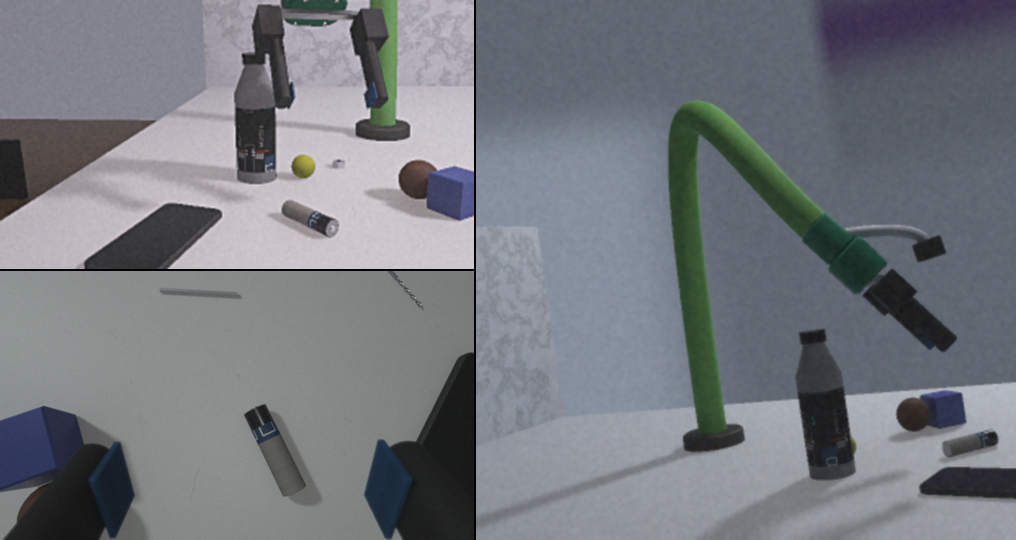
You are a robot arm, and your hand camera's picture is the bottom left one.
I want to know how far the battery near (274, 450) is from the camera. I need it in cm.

20.0

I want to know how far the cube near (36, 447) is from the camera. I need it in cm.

17.4

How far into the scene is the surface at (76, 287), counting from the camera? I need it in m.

0.238

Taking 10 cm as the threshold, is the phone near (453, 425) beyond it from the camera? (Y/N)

Y.

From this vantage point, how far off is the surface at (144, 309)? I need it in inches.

9.3

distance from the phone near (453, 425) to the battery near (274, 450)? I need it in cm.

14.0

